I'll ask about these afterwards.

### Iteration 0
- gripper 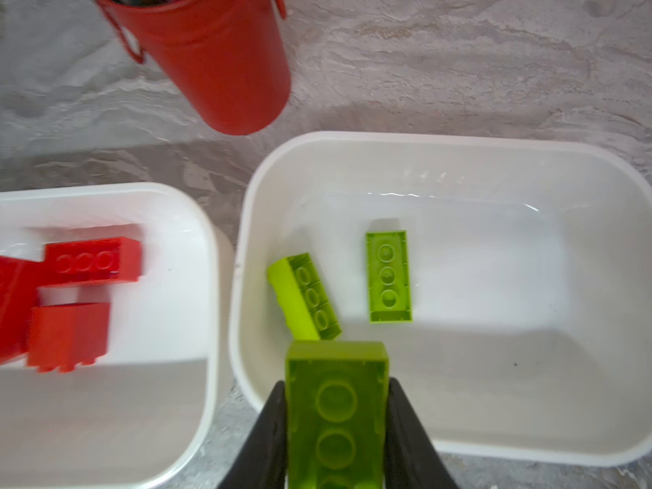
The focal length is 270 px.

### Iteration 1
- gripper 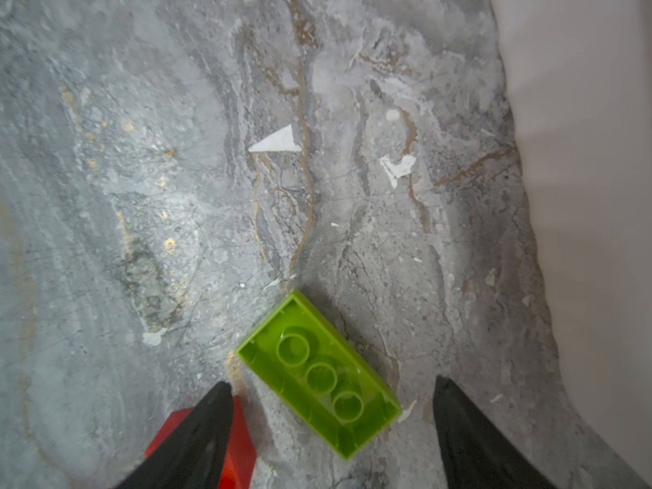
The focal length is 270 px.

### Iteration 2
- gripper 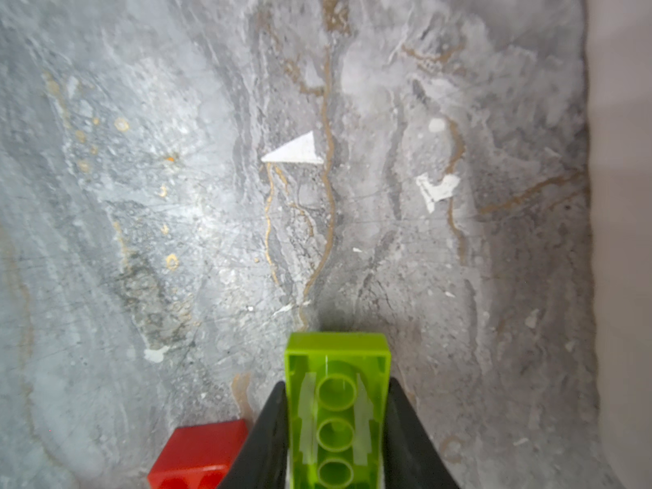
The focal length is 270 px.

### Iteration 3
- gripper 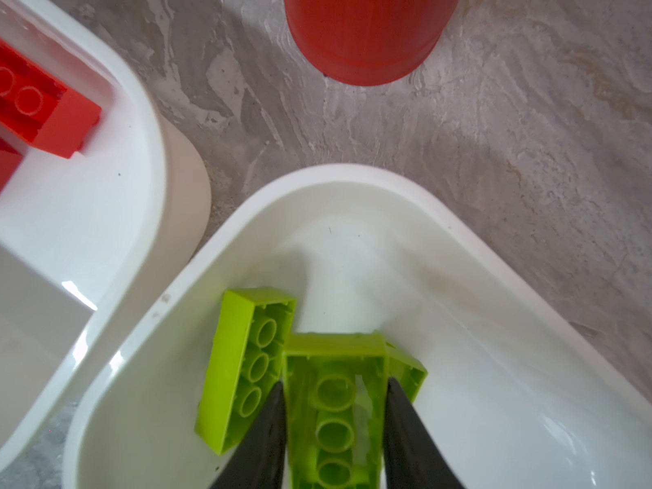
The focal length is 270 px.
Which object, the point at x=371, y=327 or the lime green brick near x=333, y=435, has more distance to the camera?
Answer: The point at x=371, y=327.
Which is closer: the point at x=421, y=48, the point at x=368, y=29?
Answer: The point at x=368, y=29.
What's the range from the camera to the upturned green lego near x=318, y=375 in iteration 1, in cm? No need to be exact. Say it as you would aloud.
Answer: Eleven centimetres.
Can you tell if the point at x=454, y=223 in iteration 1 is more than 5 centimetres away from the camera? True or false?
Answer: True.
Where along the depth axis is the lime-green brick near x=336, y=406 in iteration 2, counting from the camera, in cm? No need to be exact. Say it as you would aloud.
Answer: Eight centimetres.
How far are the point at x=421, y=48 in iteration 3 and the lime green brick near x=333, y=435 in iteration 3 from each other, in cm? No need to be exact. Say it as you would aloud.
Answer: Sixteen centimetres.
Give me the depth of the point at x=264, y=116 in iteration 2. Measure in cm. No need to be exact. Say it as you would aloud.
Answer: Nine centimetres.
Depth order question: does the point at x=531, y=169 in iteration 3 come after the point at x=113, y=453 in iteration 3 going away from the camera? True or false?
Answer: True.
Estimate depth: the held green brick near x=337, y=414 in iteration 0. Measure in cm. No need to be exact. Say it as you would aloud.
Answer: Eight centimetres.
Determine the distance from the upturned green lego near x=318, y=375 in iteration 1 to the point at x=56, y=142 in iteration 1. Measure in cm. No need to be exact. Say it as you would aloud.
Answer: Thirteen centimetres.
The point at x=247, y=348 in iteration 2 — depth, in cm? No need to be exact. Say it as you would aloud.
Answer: Eleven centimetres.
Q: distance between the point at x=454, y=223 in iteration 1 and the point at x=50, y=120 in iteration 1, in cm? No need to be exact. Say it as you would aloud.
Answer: Sixteen centimetres.
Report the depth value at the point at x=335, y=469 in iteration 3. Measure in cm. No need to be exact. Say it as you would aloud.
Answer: Eight centimetres.
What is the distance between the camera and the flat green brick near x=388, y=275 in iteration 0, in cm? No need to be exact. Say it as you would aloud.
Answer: Twenty-one centimetres.
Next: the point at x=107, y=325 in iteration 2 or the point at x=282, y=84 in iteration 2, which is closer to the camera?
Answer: The point at x=282, y=84 in iteration 2.
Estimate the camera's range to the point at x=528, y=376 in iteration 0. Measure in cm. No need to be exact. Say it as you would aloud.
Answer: Nineteen centimetres.
